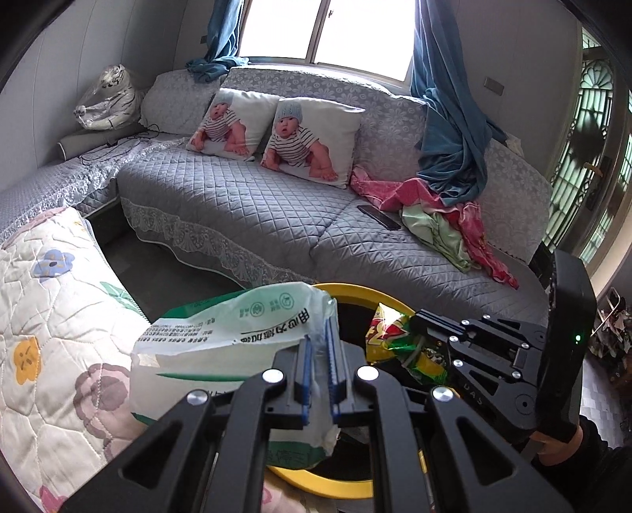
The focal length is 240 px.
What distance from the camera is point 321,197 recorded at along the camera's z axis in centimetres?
80.0

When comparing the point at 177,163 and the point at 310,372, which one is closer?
the point at 310,372

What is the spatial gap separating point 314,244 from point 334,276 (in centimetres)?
9.5

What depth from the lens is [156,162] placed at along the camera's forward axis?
78.7 centimetres

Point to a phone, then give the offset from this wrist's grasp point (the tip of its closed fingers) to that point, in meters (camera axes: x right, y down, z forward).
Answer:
(379, 217), offset (0.205, -0.202, 0.634)

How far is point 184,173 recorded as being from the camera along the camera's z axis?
0.730 meters

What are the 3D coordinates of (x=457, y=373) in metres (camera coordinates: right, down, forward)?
(0.097, 0.072, 0.136)

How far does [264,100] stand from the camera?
2.998 feet

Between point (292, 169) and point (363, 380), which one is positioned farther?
point (292, 169)

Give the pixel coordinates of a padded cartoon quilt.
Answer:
[43, 316]

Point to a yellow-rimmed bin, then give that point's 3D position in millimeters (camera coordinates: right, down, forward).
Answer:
[355, 290], at (54, 30, 333)

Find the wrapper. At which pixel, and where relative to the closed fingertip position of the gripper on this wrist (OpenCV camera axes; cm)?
[395,339], offset (6.8, 2.7, 6.7)

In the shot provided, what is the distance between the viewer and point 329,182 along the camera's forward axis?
35.89 inches

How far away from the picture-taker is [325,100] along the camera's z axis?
0.944 m

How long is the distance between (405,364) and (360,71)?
1700mm

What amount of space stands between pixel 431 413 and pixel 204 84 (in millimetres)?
1721

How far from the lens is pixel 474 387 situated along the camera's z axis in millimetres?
118

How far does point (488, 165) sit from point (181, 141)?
1567mm

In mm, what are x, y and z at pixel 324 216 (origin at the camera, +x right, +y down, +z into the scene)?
(23, -148, 682)

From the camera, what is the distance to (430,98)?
841 millimetres

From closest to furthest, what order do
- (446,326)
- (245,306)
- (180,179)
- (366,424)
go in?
1. (366,424)
2. (245,306)
3. (446,326)
4. (180,179)

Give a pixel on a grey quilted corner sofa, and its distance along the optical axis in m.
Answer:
(256,205), 0.644 m
